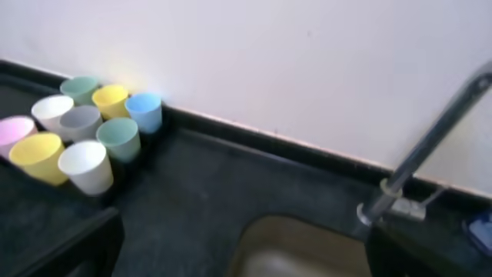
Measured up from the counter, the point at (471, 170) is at 0.10 meters.
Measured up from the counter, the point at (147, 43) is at 0.21 meters.
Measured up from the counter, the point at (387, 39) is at 0.30 meters.
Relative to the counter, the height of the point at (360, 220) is 0.00 meters.
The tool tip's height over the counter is 0.35 meters.
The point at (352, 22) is 0.32 meters above the counter.
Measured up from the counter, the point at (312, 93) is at 0.18 meters.
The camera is 0.44 meters above the counter.
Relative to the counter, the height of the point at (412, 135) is 0.14 meters.
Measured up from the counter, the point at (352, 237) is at 0.00 meters.
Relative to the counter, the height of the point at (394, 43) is 0.30 meters.
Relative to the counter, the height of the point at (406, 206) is 0.07 meters.
